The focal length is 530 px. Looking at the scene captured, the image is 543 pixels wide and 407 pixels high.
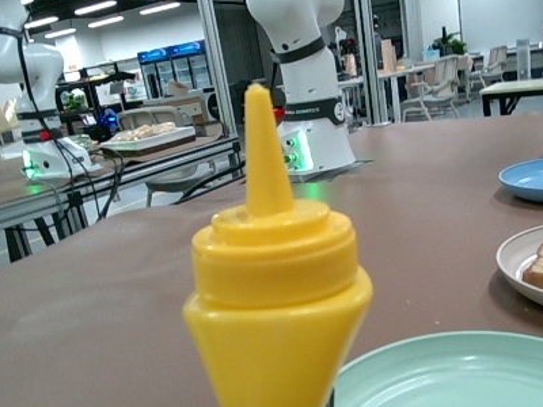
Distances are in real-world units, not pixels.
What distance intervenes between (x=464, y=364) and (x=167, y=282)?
1.214ft

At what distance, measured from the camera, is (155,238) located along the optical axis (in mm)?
806

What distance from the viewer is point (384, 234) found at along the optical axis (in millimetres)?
650

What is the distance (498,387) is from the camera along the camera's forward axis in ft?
1.023

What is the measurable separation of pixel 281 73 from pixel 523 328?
31.61 inches

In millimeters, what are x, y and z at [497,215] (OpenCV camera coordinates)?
(293, 15, 653)

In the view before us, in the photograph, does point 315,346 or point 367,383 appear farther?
point 367,383

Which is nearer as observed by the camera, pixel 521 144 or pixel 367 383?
pixel 367 383

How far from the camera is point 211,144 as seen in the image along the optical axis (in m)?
2.060

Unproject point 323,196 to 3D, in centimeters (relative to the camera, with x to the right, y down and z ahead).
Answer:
(9.1, -1.2, 89.9)

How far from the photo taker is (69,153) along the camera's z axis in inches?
65.36

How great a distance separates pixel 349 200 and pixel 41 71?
1.229 metres

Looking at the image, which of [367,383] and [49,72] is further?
[49,72]

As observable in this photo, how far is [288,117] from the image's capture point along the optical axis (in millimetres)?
1096

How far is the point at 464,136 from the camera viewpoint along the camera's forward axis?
4.069ft

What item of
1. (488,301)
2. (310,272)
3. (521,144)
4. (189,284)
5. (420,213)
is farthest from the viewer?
(521,144)

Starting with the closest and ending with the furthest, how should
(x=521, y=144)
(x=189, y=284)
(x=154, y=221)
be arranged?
(x=189, y=284), (x=154, y=221), (x=521, y=144)

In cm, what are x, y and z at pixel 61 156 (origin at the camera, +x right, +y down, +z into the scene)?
(-61.2, -13.6, 163.9)

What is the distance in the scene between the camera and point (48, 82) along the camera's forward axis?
1.692m

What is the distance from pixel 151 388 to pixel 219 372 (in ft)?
1.071

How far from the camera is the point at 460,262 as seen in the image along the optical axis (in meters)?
0.525

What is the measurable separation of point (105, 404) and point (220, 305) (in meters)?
0.336

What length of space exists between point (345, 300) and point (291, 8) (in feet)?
3.035
